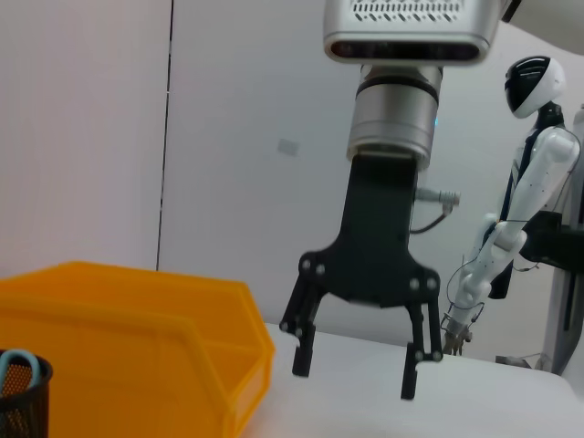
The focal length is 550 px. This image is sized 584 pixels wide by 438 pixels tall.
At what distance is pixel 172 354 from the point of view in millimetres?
401

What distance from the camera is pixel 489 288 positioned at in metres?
1.82

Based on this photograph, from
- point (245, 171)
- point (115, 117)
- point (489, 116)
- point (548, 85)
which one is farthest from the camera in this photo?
point (489, 116)

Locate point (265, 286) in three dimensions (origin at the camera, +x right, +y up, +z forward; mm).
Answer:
(-32, -99, 847)

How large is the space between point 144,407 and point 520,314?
2.19 meters

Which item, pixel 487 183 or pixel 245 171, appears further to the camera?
pixel 487 183

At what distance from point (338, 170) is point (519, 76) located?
1374 millimetres

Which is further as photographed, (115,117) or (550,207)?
(550,207)

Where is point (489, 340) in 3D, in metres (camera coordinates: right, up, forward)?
(0.850, -0.498, 2.339)

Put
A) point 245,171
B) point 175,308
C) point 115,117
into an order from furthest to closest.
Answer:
1. point 245,171
2. point 115,117
3. point 175,308

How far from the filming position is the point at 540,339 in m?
2.30

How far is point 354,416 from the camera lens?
1.749ft

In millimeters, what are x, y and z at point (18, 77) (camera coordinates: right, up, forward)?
(-269, 146, 567)

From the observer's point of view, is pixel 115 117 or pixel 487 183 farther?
pixel 487 183

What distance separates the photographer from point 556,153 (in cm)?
172.6

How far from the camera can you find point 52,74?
24.19 inches

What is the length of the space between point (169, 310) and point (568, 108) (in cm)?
235.9

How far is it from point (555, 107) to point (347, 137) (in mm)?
1384

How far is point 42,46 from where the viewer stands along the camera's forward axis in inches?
23.46

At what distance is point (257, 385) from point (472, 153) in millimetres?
1918

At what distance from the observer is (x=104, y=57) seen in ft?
2.30

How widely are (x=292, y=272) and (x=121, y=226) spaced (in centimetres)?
25.5

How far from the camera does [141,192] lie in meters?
0.82
